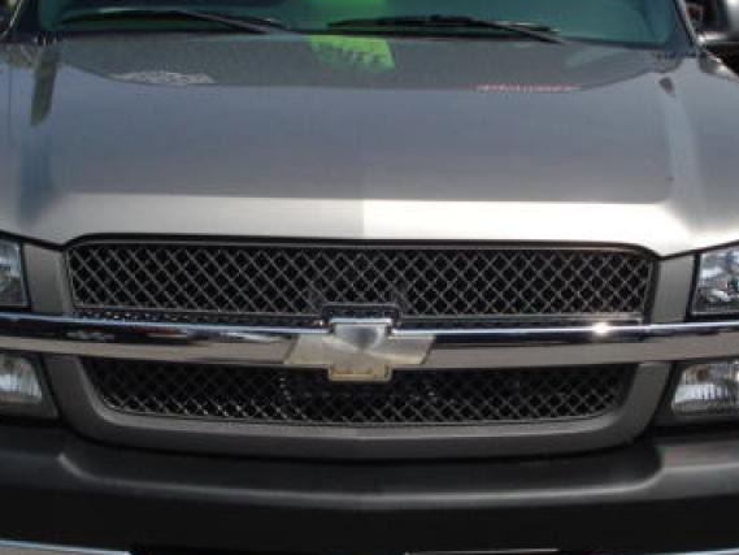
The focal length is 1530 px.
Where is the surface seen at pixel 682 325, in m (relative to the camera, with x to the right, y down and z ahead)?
(0.54, 0.08, 2.65)

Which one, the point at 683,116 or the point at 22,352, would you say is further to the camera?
the point at 683,116

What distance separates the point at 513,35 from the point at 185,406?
157cm

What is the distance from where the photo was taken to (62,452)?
2.57 meters

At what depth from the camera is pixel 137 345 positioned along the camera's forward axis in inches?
102

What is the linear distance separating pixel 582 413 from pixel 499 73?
100 centimetres

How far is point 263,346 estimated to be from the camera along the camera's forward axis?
2561 mm

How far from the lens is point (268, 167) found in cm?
269

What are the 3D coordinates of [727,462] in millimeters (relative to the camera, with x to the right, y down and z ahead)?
(613, 316, 2623)

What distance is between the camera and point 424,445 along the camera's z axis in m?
2.60

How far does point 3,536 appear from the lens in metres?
2.55

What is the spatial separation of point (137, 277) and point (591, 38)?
65.9 inches

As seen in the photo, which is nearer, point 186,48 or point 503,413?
point 503,413

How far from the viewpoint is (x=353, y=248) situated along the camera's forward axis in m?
2.56

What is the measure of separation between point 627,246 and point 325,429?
1.99 ft

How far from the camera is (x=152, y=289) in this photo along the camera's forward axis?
8.54 ft

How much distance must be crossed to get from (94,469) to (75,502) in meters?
0.06

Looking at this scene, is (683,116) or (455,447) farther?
(683,116)

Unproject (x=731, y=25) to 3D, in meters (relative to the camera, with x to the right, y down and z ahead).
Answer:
(1.00, -0.70, 4.25)

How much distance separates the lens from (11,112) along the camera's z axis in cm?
303

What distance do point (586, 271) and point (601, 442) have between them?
0.98 ft
